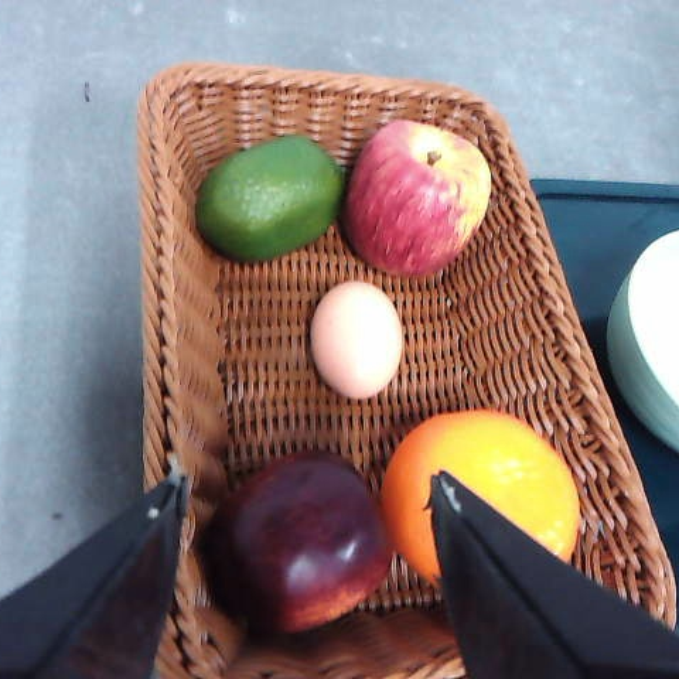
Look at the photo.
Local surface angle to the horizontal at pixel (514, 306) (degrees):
65
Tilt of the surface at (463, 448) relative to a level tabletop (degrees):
24
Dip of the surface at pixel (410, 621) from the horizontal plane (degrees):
68
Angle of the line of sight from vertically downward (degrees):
31
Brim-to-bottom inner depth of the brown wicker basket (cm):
5.4
